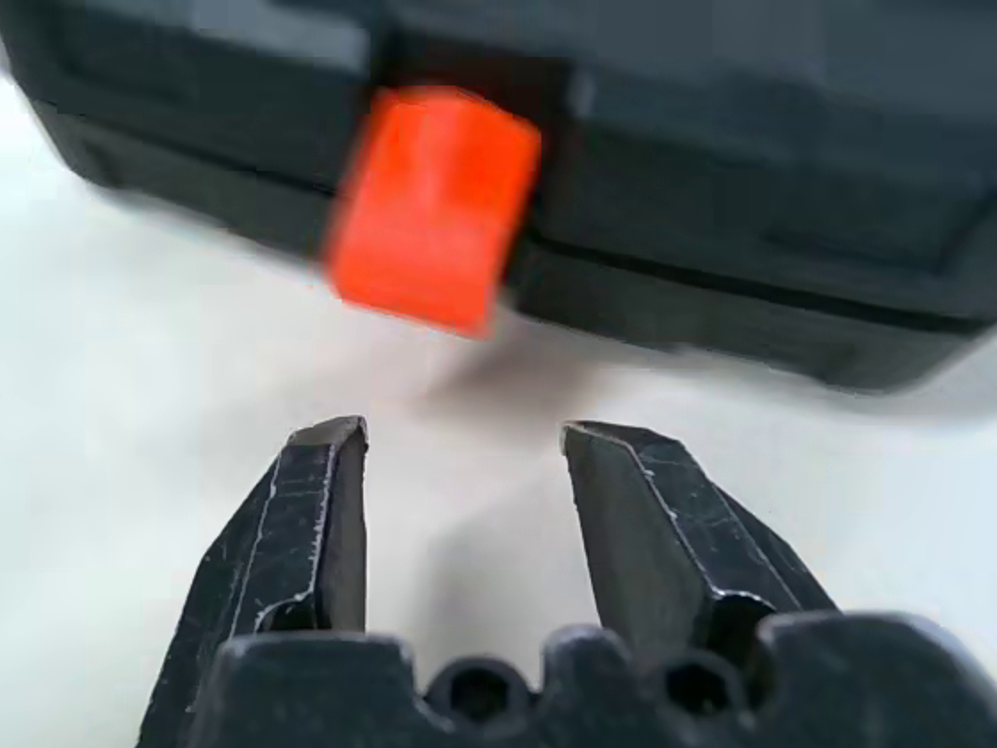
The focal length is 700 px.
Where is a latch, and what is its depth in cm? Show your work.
Pixel: (433, 203)
Opposite edges: (394, 316), (467, 96)
Span in pixels = √((467 - 394)² + (316 - 96)²) = 232 px
Physical span ≈ 4.0 cm
Depth = focal length × physical span / span in pixels = 700 × 4.0 / 232 = 12.1 cm
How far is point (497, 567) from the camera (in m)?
0.126
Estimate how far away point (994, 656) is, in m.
0.130
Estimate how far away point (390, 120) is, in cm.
12.3
